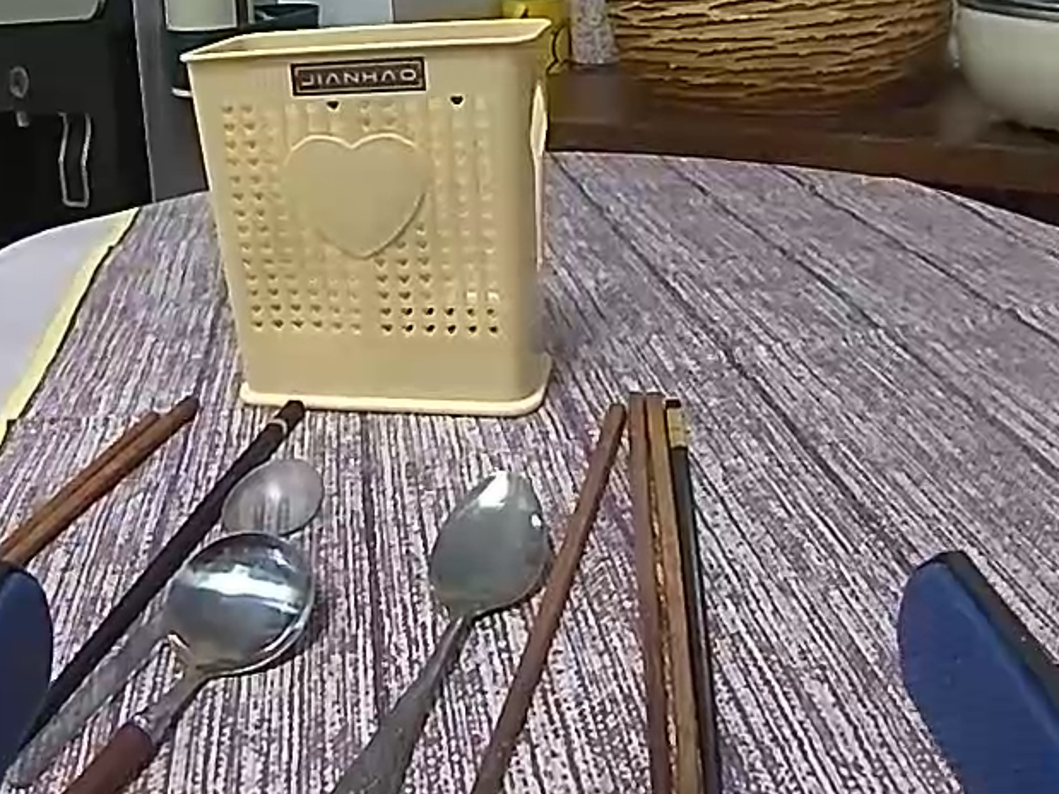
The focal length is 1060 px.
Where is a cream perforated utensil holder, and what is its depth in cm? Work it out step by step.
Location: (377, 166)
Opposite edges: (214, 217), (538, 217)
Size in the image = 538 - 214 = 324 px
Real size ~ 13.2 cm
Depth = focal length * real size / size in the image = 1060 * 13.2 / 324 = 43.2 cm
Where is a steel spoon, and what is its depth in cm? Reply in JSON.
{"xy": [490, 551], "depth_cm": 31.5}
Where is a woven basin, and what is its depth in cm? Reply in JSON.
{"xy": [727, 26], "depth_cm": 94.3}
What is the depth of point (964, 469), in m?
0.354
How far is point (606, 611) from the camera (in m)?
0.301
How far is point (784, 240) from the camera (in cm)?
62.1
